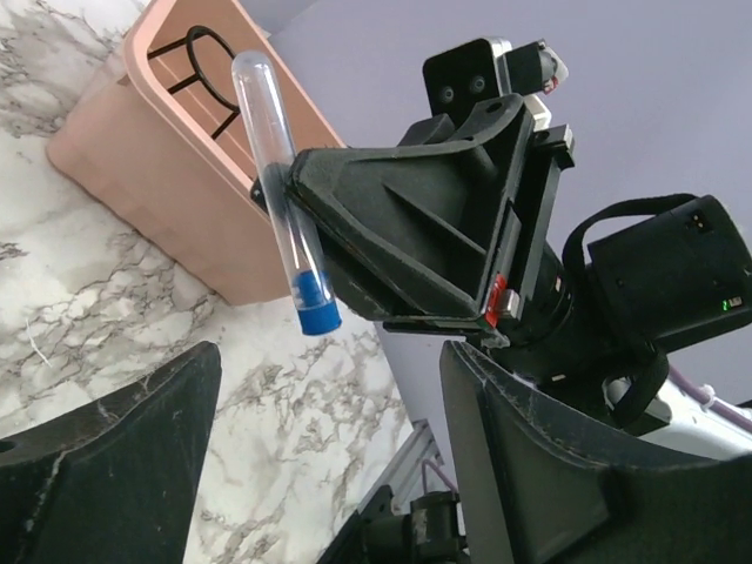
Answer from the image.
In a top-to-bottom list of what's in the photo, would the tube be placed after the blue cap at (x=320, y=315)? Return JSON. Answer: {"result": "no"}
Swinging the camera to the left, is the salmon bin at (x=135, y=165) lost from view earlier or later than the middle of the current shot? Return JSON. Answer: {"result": "later"}
